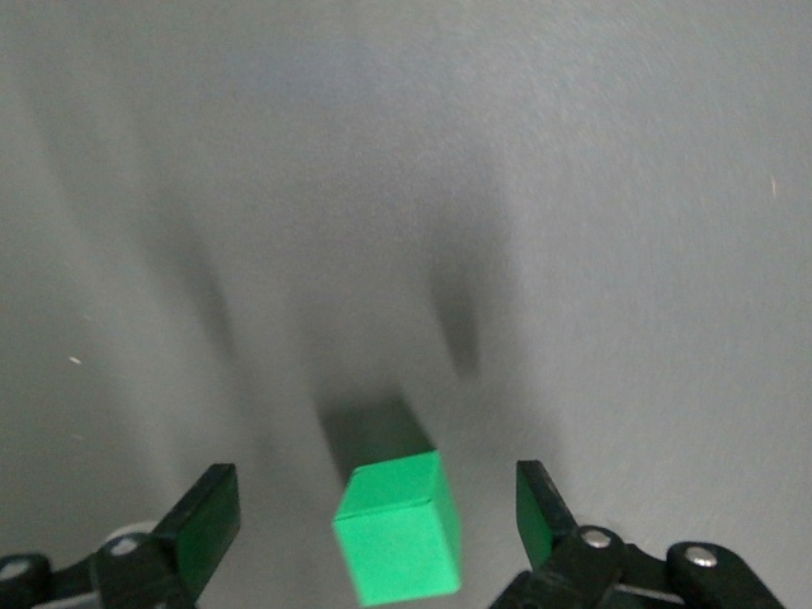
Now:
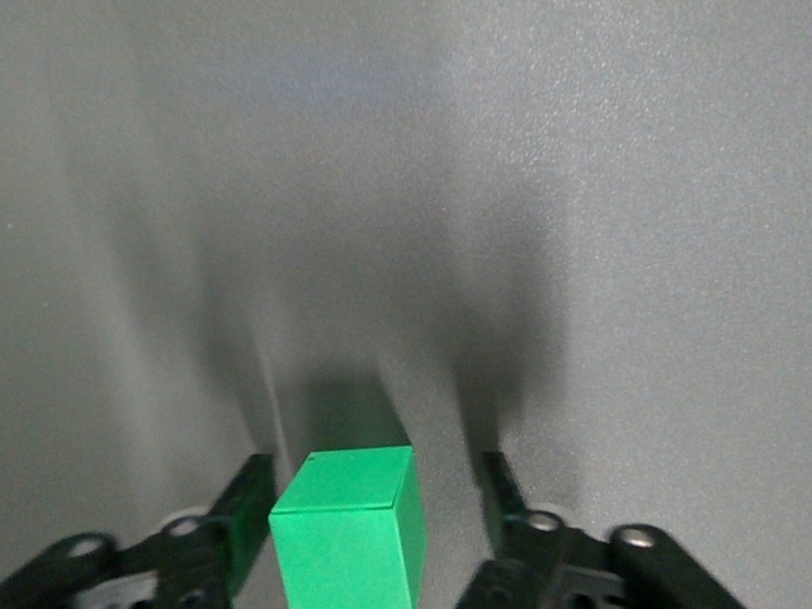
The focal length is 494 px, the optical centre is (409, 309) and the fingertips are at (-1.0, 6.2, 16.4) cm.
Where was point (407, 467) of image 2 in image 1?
[438, 468]
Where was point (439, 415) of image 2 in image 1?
[455, 422]
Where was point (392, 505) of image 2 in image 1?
[430, 501]
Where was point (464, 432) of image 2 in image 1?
[478, 433]
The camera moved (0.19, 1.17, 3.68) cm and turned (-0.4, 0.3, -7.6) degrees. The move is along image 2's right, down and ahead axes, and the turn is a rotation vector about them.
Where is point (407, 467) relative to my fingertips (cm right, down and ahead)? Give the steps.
Match in image 1: (438, 468)
Lens distortion: small
Without the rotation = (438, 468) rotated by (0.4, -0.3, 7.6) degrees = (414, 466)
Shift in x = 414 - 407 = 7 px, too small to triangulate
Depth ≈ 14.4 cm
Right of the camera = (x - centre x) · depth / focal length = (407 - 409) · 14.4 / 494 = -0.1 cm
Down from the camera = (y - centre y) · depth / focal length = (467 - 309) · 14.4 / 494 = 4.6 cm
From the fingertips = (right, down, depth) - fingertips = (-0.1, 4.6, 14.4) - (-1.0, 6.2, 16.4) = (0.9, -1.6, -2.0) cm
If I closed now, would that point be between the fingertips? maybe
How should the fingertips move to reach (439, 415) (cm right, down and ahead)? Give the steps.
Match in image 1: (455, 422)
Lens distortion: small
Without the rotation = (455, 422) rotated by (0.4, -0.3, 7.6) degrees = (437, 423)
Shift in y = 423 - 415 = 8 px, too small to triangulate
Depth ≈ 15.4 cm
Right of the camera = (x - centre x) · depth / focal length = (439 - 409) · 15.4 / 494 = 0.9 cm
Down from the camera = (y - centre y) · depth / focal length = (415 - 309) · 15.4 / 494 = 3.3 cm
From the fingertips = (right, down, depth) - fingertips = (0.9, 3.3, 15.4) - (-1.0, 6.2, 16.4) = (1.9, -2.9, -1.0) cm
If I closed now, would that point be between the fingertips? no
